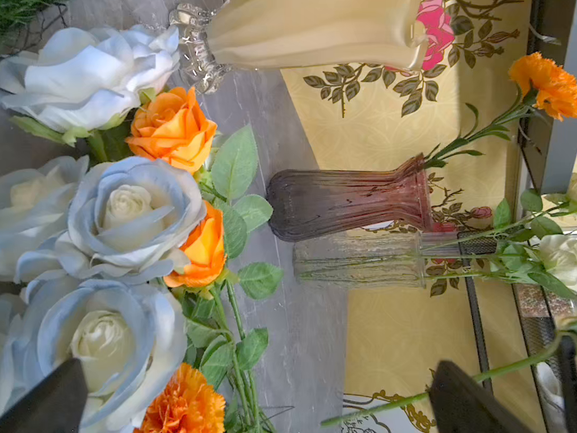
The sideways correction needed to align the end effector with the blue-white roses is 6.8 cm to the left.
